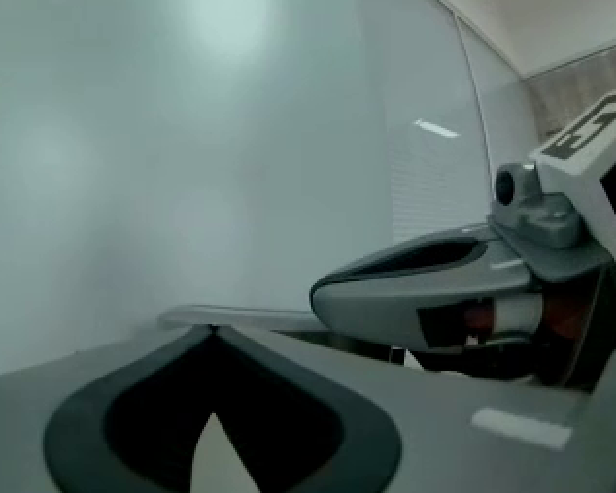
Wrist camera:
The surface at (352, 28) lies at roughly 68.9 centimeters from the camera.
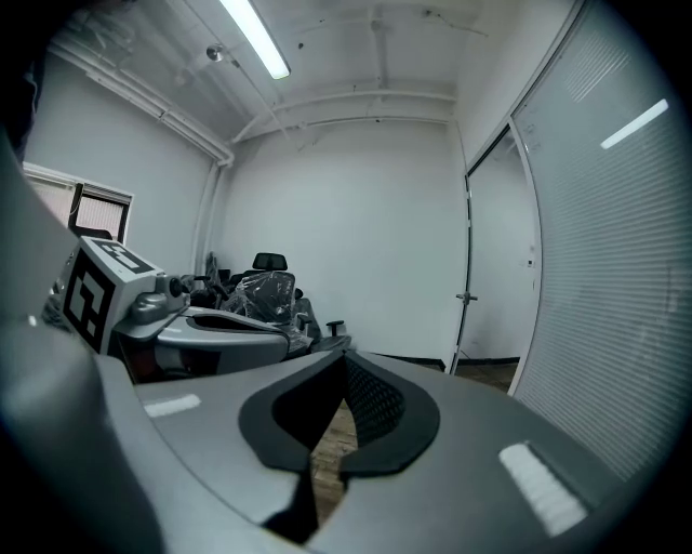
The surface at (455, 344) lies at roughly 146.1 centimeters from the camera.
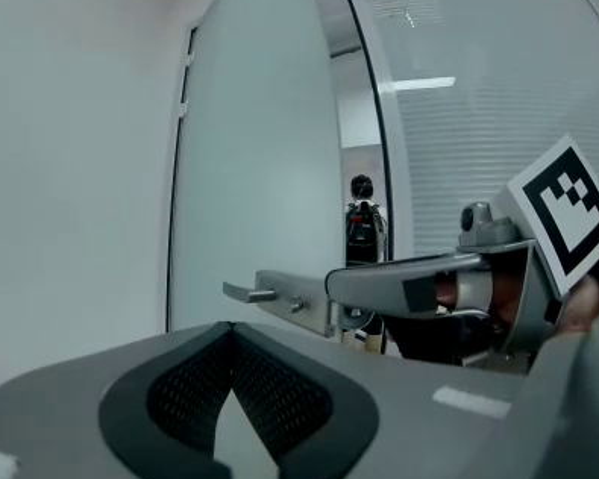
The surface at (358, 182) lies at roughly 71.1 centimeters from the camera.
